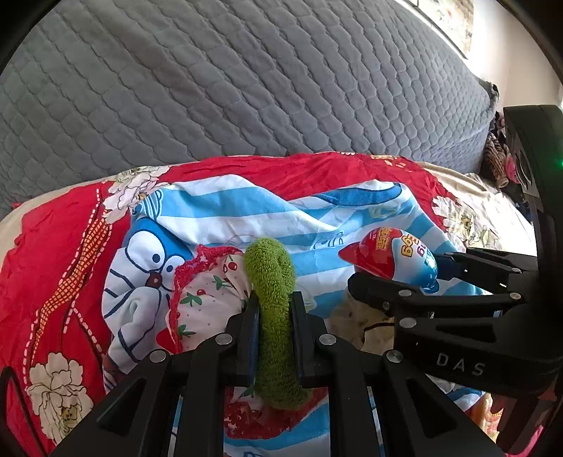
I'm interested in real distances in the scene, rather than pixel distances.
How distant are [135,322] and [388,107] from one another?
63.4 cm

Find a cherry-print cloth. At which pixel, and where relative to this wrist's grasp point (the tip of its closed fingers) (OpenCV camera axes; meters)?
(207,295), offset (-0.036, -0.007, -0.025)

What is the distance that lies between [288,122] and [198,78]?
7.67 inches

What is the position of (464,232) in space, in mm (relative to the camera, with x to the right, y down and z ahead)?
(300, -13, 255)

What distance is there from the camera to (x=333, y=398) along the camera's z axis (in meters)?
0.052

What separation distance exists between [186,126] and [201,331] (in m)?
0.359

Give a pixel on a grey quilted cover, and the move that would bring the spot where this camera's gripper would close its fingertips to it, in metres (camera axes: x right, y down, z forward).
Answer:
[211,87], offset (-0.115, -0.299, 0.163)

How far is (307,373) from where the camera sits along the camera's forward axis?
0.064 m

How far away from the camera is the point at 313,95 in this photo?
0.366 m

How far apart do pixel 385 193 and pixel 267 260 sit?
0.475 feet

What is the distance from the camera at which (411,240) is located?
0.120 metres

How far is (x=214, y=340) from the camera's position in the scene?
0.077 metres

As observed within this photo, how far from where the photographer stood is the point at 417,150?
0.552m

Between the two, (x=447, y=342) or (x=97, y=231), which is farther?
(x=97, y=231)

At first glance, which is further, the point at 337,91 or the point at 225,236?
the point at 337,91

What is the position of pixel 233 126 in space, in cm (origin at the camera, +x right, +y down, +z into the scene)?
(-8.3, -21.1, 35.4)

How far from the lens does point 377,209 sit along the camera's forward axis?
0.211 metres

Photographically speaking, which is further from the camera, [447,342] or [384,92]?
[384,92]

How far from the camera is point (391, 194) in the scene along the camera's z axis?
0.190 meters
